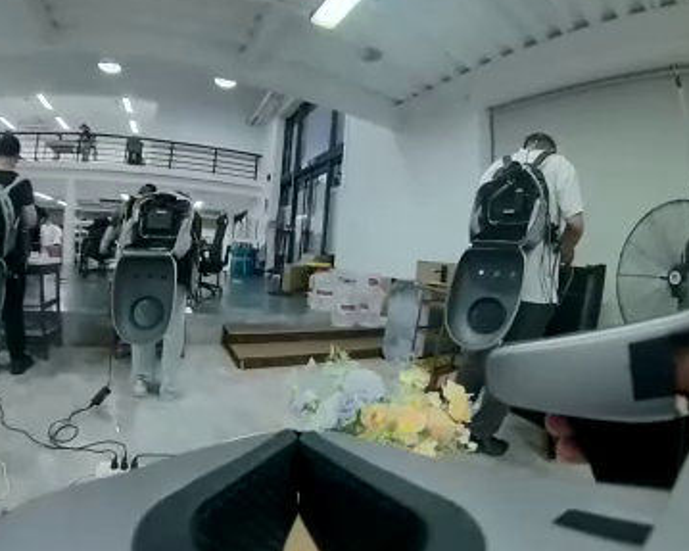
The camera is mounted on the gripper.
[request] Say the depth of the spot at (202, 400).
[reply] Around 58.2 inches.
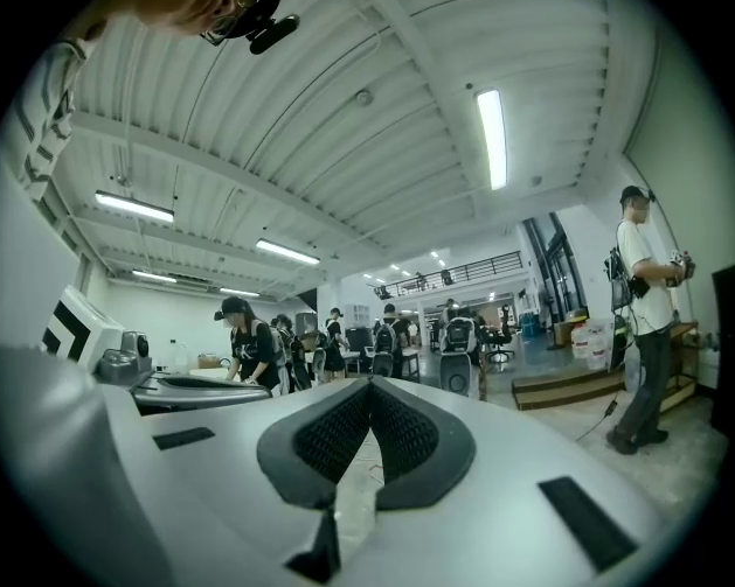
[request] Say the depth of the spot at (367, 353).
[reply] Around 142.4 inches.
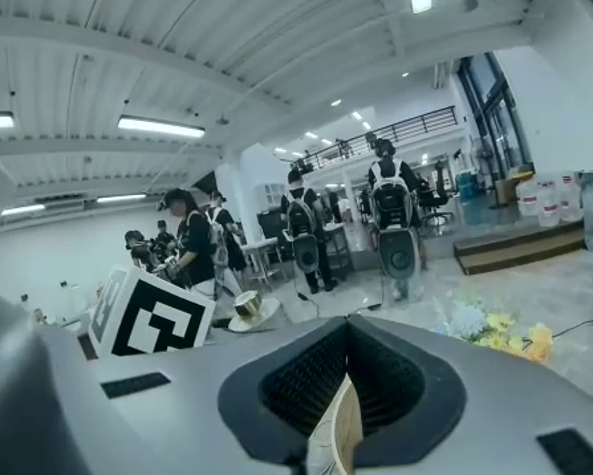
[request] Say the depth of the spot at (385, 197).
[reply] Around 56.2 inches.
